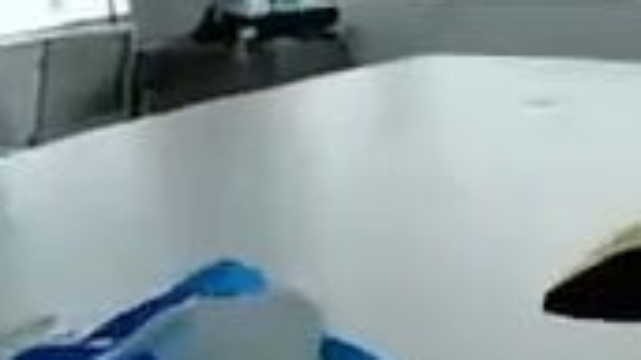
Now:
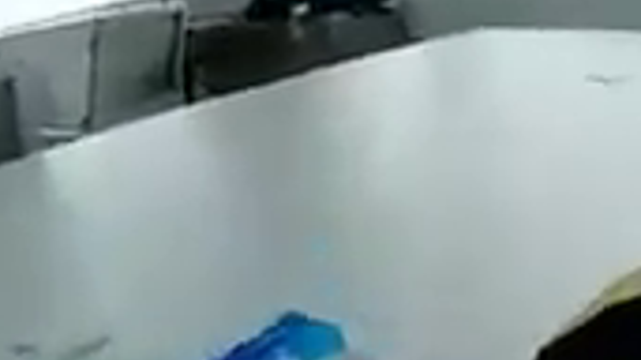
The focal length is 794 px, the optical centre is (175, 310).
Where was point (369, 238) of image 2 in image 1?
[304, 233]
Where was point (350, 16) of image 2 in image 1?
[296, 41]
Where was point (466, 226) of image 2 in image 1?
[396, 223]
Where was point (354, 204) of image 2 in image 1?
[291, 205]
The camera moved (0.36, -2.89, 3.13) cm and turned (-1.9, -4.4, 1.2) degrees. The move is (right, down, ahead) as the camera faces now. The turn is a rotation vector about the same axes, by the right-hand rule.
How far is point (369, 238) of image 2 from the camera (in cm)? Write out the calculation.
Same point in image 1: (304, 233)
Lens distortion: small
Without the rotation = (304, 233) rotated by (1.9, 4.4, -1.2) degrees = (366, 202)
Disparity in y = 202 - 238 = -36 px
Pixels from centre = 202 - 310 = -108 px
Depth = (focal length · move down - pixels from centre · move ahead) / disparity = (794 · (-2.89) - (-108) · 3.13) / (-36) = (-2294.66 - (-338.04)) / (-36) = -1956.62 / (-36) = 54.4 cm
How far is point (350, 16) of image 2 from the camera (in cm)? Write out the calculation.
Same point in image 1: (296, 41)
Lens distortion: too large to triangulate
Estimated depth ≈ 215.7 cm
